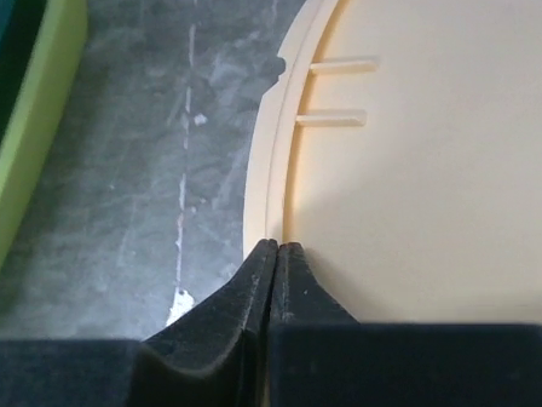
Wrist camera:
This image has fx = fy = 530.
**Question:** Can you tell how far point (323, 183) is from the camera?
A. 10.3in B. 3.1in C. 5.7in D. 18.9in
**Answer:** C. 5.7in

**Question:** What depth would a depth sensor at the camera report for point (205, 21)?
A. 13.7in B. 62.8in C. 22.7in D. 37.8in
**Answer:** A. 13.7in

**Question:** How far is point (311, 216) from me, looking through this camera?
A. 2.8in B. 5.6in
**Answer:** B. 5.6in

